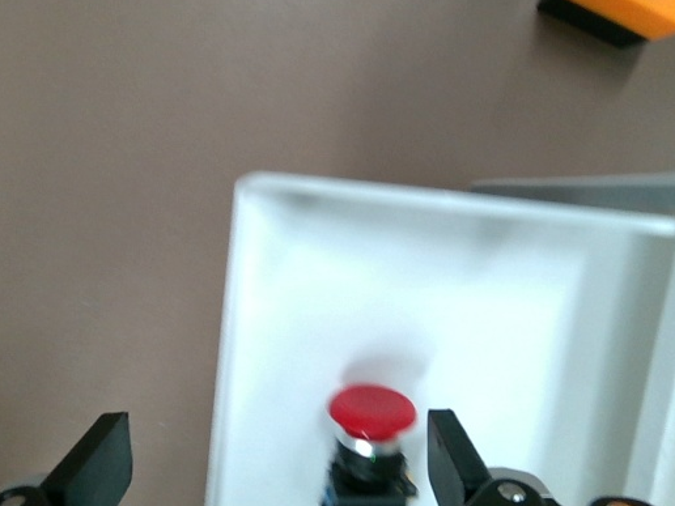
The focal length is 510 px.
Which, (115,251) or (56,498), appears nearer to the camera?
(56,498)

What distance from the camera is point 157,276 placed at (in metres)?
0.372

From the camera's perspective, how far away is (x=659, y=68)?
1.275ft

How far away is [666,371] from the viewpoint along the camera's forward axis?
0.199 m

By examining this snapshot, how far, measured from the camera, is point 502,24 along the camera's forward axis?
0.370 metres

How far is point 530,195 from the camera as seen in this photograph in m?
0.347

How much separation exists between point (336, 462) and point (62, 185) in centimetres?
27.2

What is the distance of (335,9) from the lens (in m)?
0.355

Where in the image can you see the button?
(373,445)

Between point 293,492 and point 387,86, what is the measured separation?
0.273 m

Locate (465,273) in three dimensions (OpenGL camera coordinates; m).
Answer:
(0.058, -0.009, -0.236)

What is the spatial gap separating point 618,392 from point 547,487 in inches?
2.32

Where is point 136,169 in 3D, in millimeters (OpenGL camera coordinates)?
(-145, 61, -357)

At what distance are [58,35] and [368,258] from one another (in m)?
0.279

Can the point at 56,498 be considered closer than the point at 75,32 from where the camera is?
Yes

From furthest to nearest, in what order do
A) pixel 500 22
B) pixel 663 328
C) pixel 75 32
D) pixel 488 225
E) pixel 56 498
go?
pixel 500 22
pixel 75 32
pixel 488 225
pixel 663 328
pixel 56 498

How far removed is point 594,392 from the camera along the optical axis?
256 mm

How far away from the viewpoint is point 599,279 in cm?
24.5
